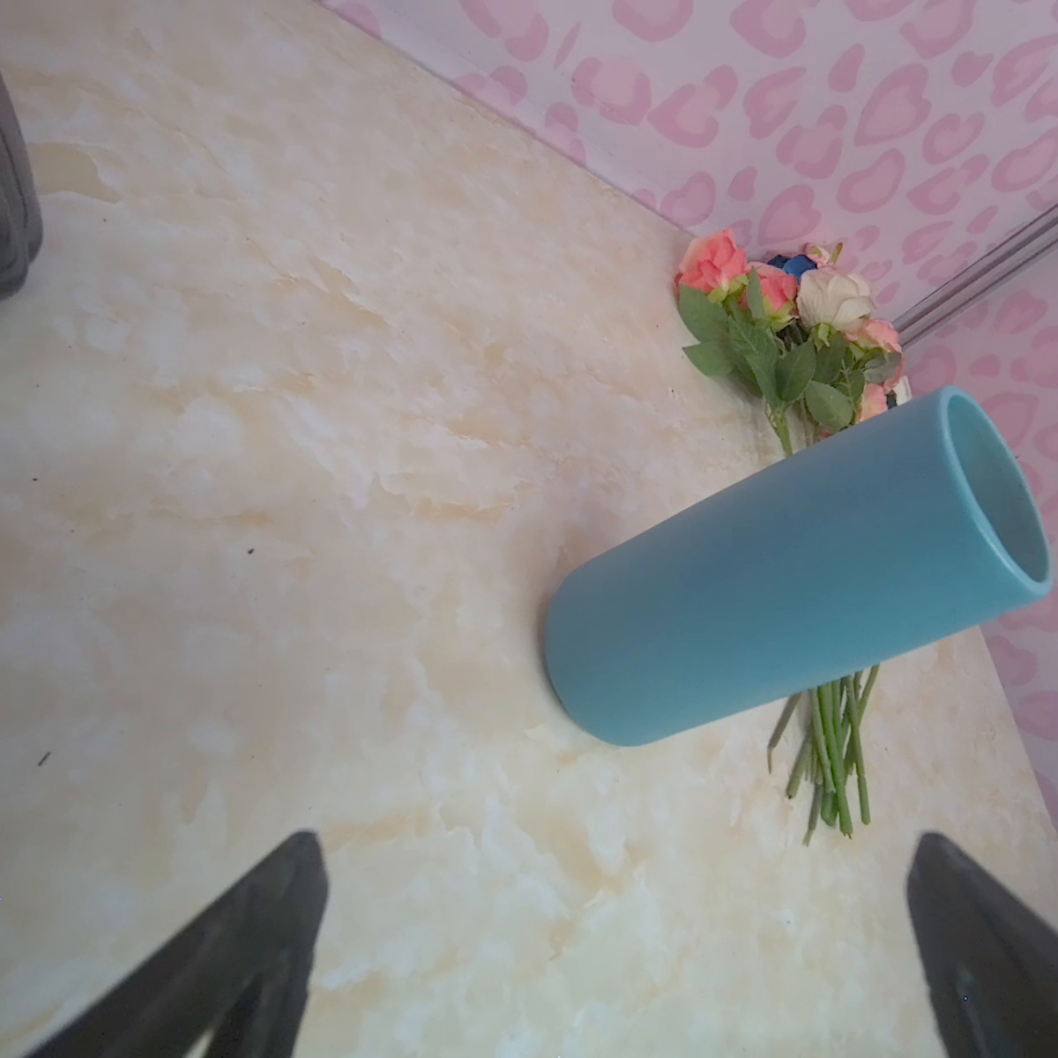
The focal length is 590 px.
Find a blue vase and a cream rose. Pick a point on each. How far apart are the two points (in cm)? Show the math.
Blue vase: pixel (876, 545), depth ≈ 19.1 cm
Cream rose: pixel (836, 299), depth ≈ 58.7 cm
Difference across the image ≈ 25.8 cm
Depth difference = 58.7 − 19.1 = 39.6 cm
Distance = √(difference across the image² + depth difference²) = √(25.8² + 39.6²) = 47.3 cm
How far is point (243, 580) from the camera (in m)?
0.245
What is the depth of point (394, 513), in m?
0.298
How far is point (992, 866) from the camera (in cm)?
51.8
